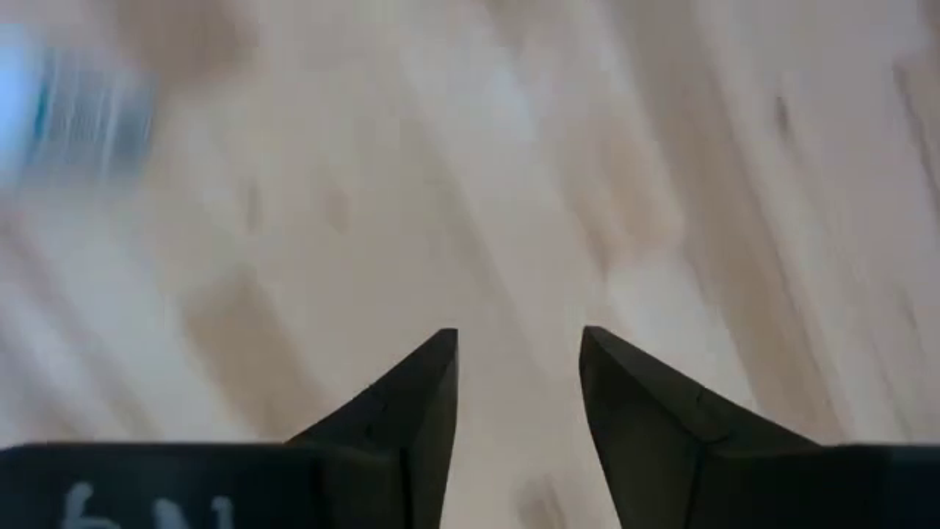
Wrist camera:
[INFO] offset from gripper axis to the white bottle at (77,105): left: 170 mm and up: 51 mm
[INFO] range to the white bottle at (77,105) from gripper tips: 204 mm
